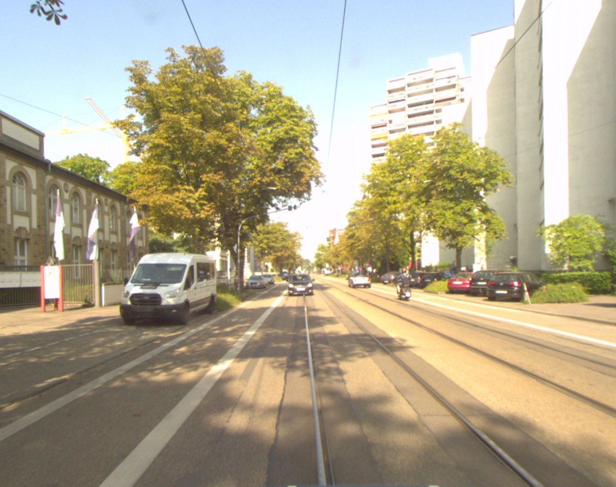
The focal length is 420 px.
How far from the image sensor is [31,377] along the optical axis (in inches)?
273

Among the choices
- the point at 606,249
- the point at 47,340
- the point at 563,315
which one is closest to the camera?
the point at 47,340

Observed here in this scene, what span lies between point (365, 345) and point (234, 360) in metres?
2.87

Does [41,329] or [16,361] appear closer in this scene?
[16,361]

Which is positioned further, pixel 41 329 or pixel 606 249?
pixel 606 249

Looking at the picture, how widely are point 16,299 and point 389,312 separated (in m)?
15.7

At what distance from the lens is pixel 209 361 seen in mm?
7981

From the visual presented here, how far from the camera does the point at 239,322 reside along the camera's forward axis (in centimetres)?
1428

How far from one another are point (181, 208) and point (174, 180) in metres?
2.26

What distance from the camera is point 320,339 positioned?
32.5 feet

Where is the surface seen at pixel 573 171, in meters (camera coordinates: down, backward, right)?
(-4.74, -29.73, 18.03)

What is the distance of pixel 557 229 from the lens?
26.9 m

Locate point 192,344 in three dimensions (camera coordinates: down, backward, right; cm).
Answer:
(253, -1021, -292)

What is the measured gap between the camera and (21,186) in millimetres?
22409

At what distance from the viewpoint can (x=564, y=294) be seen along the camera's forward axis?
1844 cm

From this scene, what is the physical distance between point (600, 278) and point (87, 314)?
984 inches

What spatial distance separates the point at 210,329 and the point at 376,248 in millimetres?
61473

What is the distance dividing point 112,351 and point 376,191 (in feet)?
124

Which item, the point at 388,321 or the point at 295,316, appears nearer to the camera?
the point at 388,321

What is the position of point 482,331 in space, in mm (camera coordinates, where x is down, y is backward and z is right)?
(2281, -10814, 4460)

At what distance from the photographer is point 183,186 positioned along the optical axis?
2147cm

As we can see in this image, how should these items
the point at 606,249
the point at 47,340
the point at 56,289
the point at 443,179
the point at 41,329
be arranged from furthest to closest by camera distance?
the point at 443,179, the point at 606,249, the point at 56,289, the point at 41,329, the point at 47,340

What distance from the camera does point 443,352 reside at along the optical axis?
8138 millimetres
